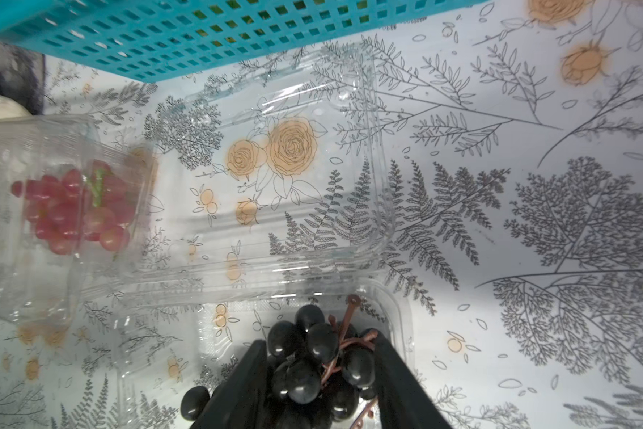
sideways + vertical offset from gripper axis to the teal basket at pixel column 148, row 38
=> 11.3 cm to the left, 11.3 cm up
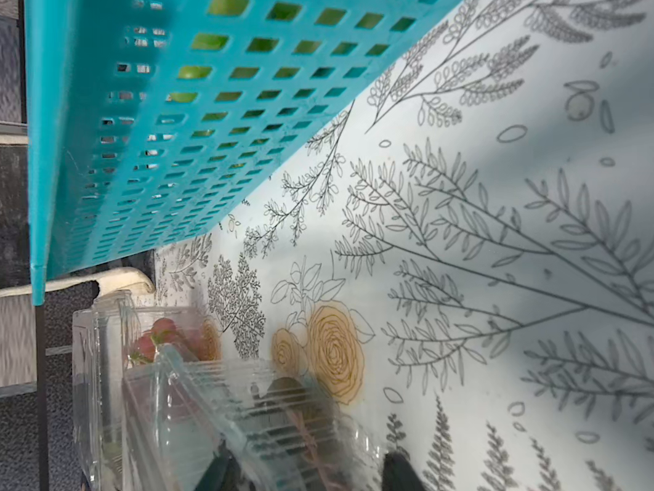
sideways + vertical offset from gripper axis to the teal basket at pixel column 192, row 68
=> 2.8 cm to the left, 7.8 cm up
